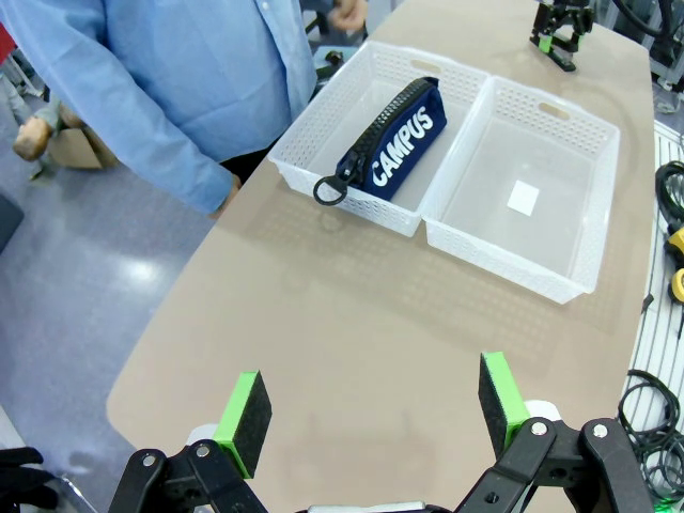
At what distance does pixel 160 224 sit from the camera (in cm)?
173.0

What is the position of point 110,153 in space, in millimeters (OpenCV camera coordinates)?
(-1325, -624, 1863)

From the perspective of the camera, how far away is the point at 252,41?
51.6 cm

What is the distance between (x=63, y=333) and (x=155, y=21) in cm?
174.5

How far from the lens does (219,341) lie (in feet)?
1.536

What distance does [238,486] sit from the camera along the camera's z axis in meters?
0.079

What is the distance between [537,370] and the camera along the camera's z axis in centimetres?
40.7

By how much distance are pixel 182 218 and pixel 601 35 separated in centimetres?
177.9

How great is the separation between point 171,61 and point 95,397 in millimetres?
1540

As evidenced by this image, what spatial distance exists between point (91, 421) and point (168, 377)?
1.379 metres

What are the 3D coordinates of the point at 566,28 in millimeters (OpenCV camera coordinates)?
(517, -546, 676)

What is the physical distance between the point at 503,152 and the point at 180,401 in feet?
1.879

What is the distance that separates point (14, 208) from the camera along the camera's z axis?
1840mm

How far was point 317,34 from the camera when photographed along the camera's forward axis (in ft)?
6.764

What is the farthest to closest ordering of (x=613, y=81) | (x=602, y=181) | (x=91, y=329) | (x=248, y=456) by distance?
(x=91, y=329) > (x=613, y=81) > (x=602, y=181) > (x=248, y=456)

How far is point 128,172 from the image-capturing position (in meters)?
1.917

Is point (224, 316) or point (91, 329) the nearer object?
point (224, 316)

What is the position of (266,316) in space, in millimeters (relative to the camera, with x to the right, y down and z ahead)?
(-97, 67, 475)

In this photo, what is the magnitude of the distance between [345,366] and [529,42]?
0.733 m

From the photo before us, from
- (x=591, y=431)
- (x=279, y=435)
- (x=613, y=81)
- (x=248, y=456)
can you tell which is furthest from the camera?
(x=613, y=81)

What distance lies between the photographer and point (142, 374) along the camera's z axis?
18.09 inches

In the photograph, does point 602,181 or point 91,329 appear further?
point 91,329

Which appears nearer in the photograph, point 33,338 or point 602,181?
point 602,181
